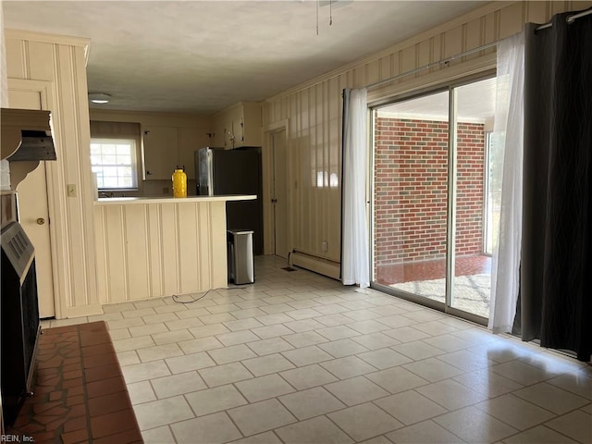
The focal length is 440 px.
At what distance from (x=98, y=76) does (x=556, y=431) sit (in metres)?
5.39

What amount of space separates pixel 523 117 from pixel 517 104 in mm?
89

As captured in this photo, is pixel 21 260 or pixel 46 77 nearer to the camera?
pixel 21 260

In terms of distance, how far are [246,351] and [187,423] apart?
3.00 ft

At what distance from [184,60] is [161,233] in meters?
1.78

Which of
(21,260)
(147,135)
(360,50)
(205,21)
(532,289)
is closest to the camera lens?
(21,260)

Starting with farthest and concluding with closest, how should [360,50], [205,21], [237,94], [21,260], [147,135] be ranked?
1. [147,135]
2. [237,94]
3. [360,50]
4. [205,21]
5. [21,260]

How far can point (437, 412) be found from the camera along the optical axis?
7.21ft

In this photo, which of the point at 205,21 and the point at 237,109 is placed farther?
the point at 237,109

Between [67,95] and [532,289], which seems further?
[67,95]

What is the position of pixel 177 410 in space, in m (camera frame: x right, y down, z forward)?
(-0.61, 0.97, 2.25)

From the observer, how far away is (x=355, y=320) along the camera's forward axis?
368 cm

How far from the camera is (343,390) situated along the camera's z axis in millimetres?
2439

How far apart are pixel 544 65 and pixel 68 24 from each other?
3.42m

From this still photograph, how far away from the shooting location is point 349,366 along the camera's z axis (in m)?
2.76

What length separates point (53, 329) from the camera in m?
2.05

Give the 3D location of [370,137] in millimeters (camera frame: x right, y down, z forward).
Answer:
(799, -908, 4691)

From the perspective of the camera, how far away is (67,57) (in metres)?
3.71

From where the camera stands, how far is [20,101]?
356 cm

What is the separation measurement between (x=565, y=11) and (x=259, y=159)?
4.73 m

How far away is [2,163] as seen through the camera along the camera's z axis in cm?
152

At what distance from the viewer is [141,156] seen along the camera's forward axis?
25.5 ft

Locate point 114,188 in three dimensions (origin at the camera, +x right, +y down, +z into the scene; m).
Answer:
(-3.18, -0.59, 7.64)
